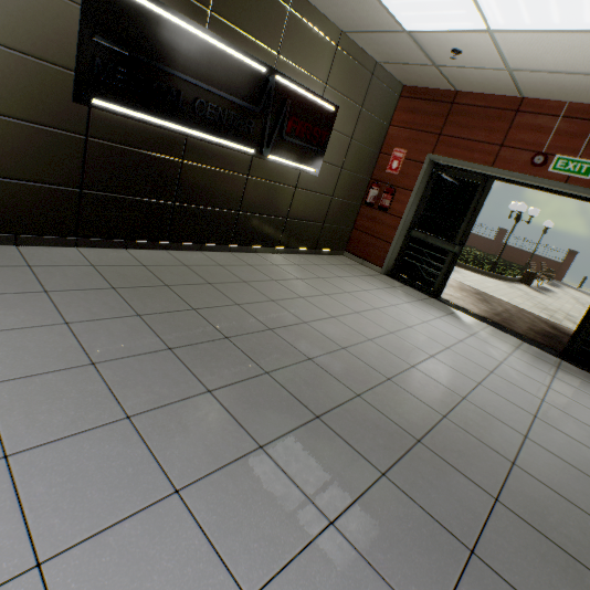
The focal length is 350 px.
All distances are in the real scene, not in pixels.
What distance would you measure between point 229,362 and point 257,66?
3.52 m

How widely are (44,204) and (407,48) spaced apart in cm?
480

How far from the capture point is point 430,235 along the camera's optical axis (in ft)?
20.8

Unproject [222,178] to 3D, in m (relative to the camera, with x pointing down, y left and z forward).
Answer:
(-1.51, 0.94, 4.50)

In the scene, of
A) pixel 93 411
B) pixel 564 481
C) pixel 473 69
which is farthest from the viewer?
pixel 473 69

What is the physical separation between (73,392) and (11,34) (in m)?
2.80

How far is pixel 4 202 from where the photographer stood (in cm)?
305

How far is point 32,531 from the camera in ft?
4.11

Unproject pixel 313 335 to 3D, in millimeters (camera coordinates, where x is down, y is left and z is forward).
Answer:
(382, -172, 3401)

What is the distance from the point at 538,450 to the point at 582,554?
889 mm

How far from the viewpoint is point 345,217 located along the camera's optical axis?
684 cm

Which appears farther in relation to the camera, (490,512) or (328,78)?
(328,78)

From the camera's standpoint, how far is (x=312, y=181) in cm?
572

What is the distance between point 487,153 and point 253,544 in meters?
6.09

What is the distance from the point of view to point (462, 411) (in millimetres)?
2927

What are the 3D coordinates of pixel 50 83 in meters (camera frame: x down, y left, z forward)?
(-1.79, 2.07, 2.90)

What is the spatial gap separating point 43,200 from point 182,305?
166 cm

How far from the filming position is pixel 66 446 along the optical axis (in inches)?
62.3

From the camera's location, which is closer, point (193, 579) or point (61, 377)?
point (193, 579)

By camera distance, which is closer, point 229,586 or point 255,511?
point 229,586

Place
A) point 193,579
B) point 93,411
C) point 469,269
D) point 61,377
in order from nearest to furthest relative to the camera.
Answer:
point 193,579, point 93,411, point 61,377, point 469,269

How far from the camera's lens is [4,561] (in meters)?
1.16

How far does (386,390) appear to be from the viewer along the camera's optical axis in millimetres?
2868
